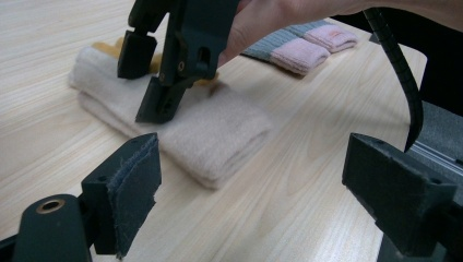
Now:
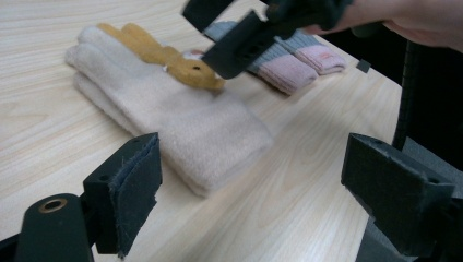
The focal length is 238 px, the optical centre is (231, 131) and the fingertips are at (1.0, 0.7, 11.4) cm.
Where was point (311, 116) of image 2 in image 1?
[327, 92]
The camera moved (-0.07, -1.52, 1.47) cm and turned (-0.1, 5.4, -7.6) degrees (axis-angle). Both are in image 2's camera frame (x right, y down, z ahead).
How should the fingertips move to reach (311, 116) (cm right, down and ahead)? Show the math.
In image 1: (327, 92)
Lens distortion: small
Without the rotation = (327, 92) rotated by (0.1, -5.4, 7.6) degrees = (306, 104)
Disparity in y = 104 - 116 = -12 px
Pixels from centre = 104 - 131 = -27 px
Depth = (focal length · move down - pixels from centre · move ahead) / disparity = (238 · (-1.52) - (-27) · 1.47) / (-12) = (-361.76 - (-39.69)) / (-12) = -322.07 / (-12) = 26.8 cm
Right of the camera = (x - centre x) · depth / focal length = (311 - 231) · 26.8 / 238 = 9.0 cm
Down from the camera = (y - centre y) · depth / focal length = (116 - 131) · 26.8 / 238 = -1.7 cm
From the fingertips = (right, down, depth) - fingertips = (9.0, -1.7, 26.8) - (1.0, 0.7, 11.4) = (8.0, -2.4, 15.4) cm
Between the fingers? no
